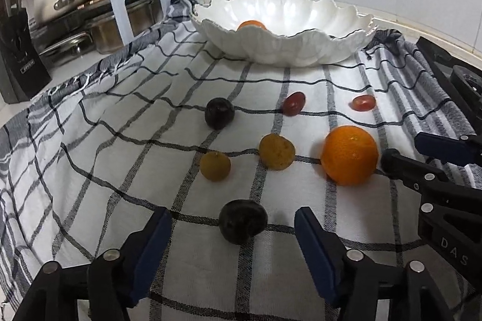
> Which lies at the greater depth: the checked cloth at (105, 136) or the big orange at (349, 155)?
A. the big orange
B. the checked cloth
B.
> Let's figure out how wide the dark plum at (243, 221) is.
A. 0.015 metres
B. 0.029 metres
B.
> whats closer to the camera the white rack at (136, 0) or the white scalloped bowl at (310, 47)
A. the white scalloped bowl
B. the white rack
A.
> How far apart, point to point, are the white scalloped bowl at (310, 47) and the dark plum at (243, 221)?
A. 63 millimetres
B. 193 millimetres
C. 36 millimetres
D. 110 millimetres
B.
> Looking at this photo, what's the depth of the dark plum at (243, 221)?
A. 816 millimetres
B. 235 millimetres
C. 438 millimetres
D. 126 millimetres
D.
